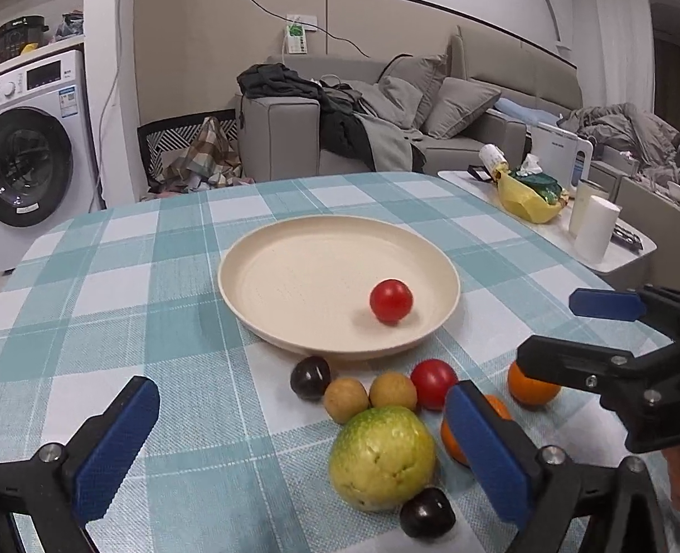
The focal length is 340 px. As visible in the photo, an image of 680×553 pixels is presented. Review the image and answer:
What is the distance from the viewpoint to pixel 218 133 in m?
2.304

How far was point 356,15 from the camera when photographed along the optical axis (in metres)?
2.289

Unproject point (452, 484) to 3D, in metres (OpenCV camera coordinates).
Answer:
(0.077, 0.133, 0.185)

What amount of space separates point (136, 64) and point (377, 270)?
267.4 centimetres

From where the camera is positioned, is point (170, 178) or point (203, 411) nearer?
point (203, 411)

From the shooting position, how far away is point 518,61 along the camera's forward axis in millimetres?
2605

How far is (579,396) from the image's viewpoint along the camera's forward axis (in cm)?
24.2

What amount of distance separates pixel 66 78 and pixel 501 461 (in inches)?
75.46

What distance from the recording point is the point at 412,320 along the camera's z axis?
318mm

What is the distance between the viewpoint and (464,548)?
0.478 feet

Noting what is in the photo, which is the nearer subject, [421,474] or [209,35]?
[421,474]

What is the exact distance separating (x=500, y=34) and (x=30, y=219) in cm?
419.9

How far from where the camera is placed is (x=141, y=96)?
2.030m

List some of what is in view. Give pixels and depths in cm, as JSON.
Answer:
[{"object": "sofa", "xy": [421, 115], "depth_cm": 189.2}, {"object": "cream plate", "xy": [287, 270], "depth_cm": 37.4}, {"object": "round table", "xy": [115, 292], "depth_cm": 32.5}, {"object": "washing machine", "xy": [25, 164], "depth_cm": 114.1}, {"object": "green guava", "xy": [383, 456], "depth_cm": 15.1}, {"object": "white side table", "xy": [551, 232], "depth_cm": 82.8}]

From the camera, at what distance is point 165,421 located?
205mm

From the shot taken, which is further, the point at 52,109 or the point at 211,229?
the point at 52,109

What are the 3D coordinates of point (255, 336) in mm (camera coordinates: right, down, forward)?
(-74, 53, 291)

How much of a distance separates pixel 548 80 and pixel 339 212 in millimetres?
3827
